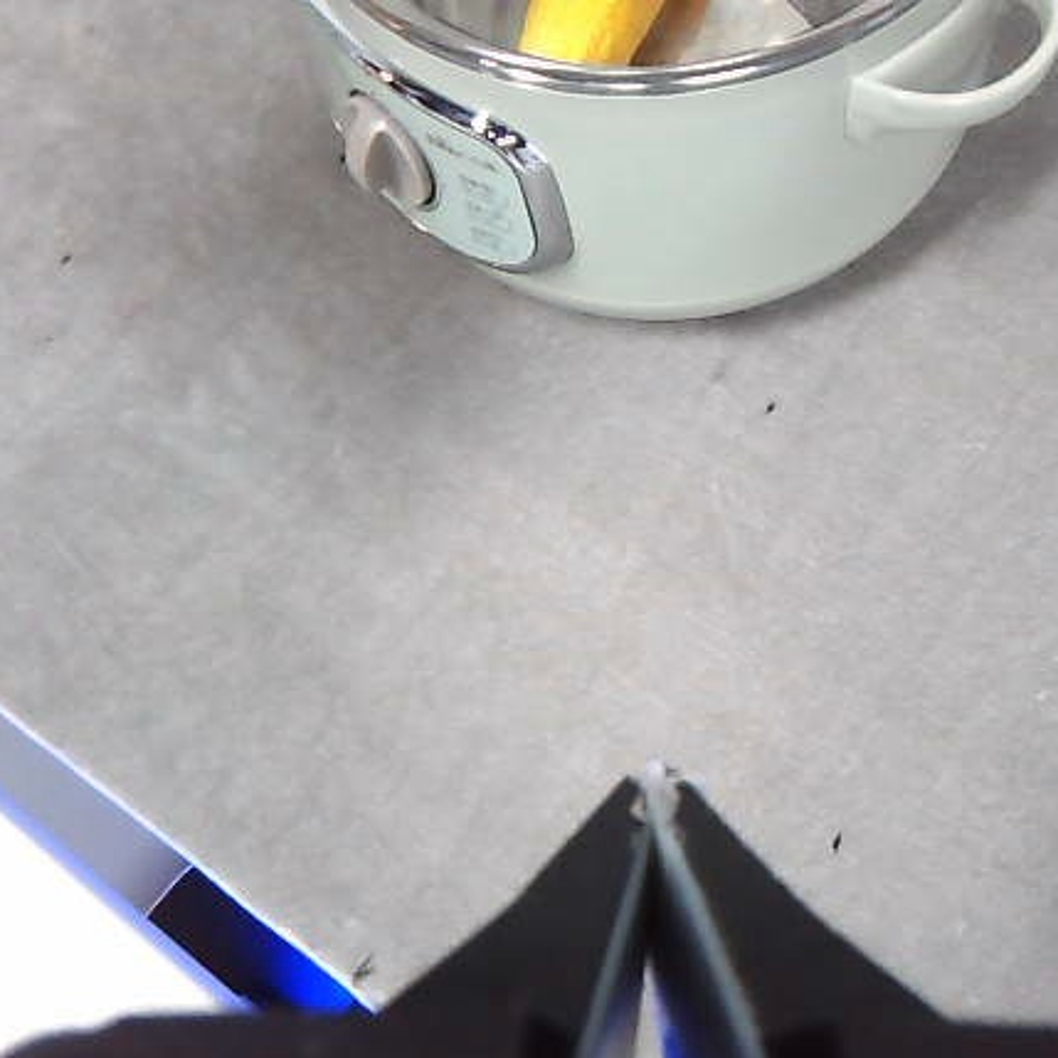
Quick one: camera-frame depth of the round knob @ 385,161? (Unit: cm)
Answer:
36.7
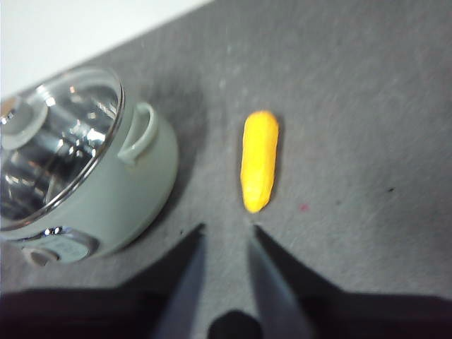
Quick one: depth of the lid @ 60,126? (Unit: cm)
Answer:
46.7
